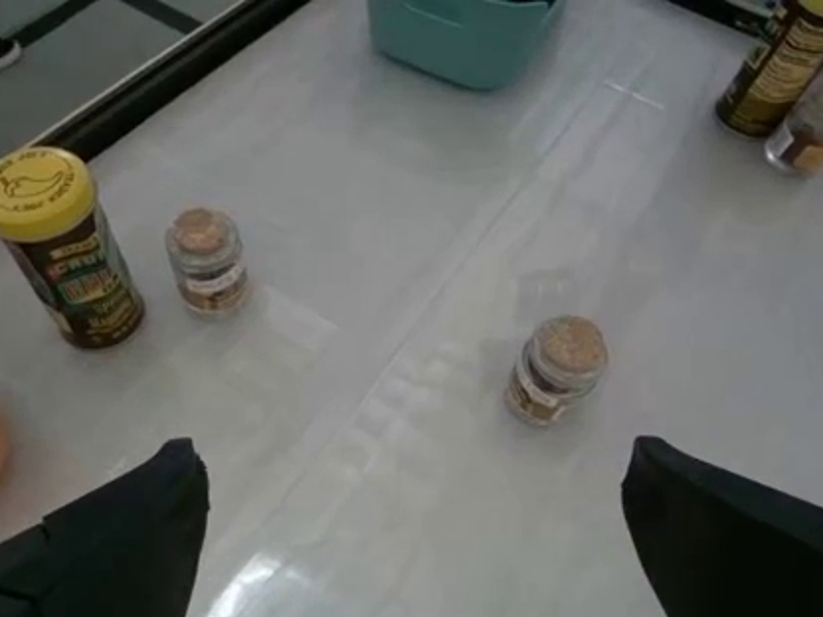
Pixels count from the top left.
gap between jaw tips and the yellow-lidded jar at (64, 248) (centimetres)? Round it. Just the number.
25

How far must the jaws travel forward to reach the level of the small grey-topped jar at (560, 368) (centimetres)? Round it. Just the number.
20

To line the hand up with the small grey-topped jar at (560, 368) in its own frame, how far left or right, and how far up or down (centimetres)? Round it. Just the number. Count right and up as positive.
9, -5

